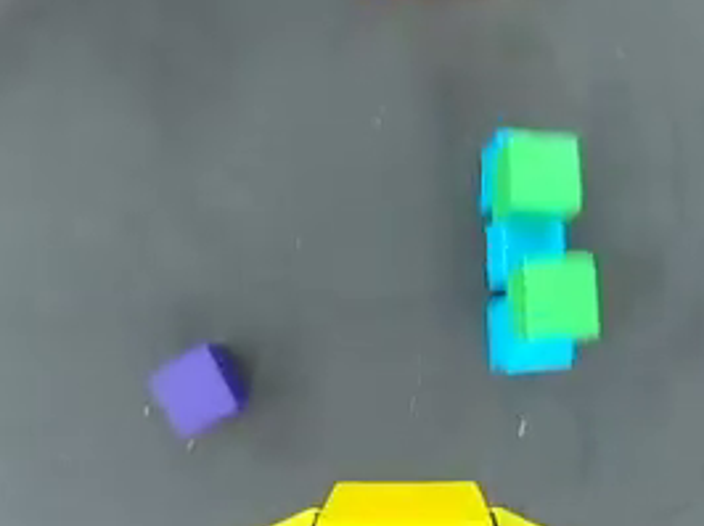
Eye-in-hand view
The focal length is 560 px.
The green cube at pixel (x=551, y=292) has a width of 3 cm.
